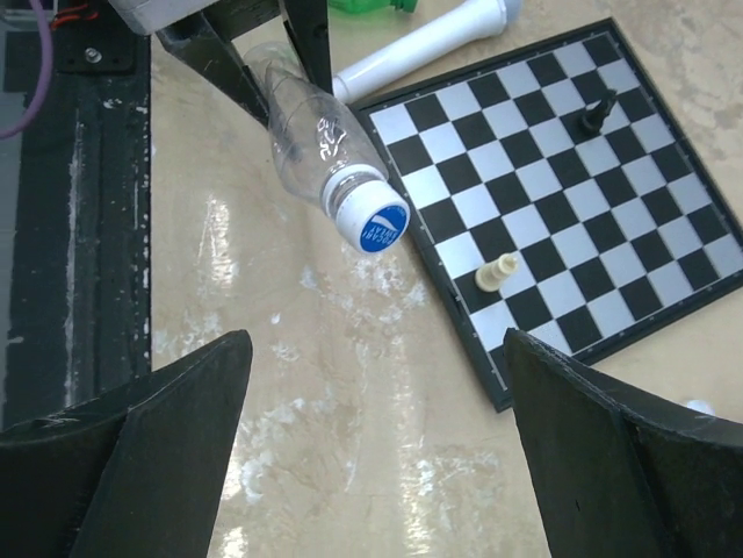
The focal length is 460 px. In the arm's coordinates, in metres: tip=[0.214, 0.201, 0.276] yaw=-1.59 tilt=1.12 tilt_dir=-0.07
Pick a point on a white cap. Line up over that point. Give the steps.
White cap: at (373, 217)
Going straight down, the gripper lands at: (348, 378)
Gap right in the image ≈ 0.001 m
Gap up in the image ≈ 0.053 m
Image right, in the arm's axes = (cos(yaw), sin(yaw)) = (cos(-1.59), sin(-1.59)) = (-0.019, -1.000)
Image up, in the arm's axes = (-sin(yaw), cos(yaw)) = (1.000, -0.019)
Move = gap right · image right + gap up · image up = 0.001 · (-0.019, -1.000) + 0.053 · (1.000, -0.019) = (0.053, -0.002) m
Goal = tip + move = (0.214, 0.201) + (0.053, -0.002) = (0.267, 0.199) m
Distance to move = √(0.053² + (-0.002)²) = 0.053 m
Lined up before the move (within 0.02 m)? 0.053 ≥ 0.02, so no
